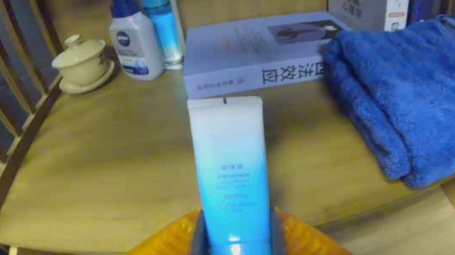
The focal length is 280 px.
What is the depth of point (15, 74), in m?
0.254
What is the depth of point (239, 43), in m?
0.343
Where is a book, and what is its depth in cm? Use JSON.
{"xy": [258, 53], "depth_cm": 31.5}
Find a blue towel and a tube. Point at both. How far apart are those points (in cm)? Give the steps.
Blue towel: pixel (436, 112), depth ≈ 16.8 cm
Tube: pixel (224, 118), depth ≈ 12.7 cm
Difference across the image ≈ 15.0 cm
Depth difference = 16.8 − 12.7 = 4.1 cm
Distance = √(difference across the image² + depth difference²) = √(15.0² + 4.1²) = 15.6 cm
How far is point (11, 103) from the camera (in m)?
0.247
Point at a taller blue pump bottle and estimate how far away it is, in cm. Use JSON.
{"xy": [160, 10], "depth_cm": 31.6}
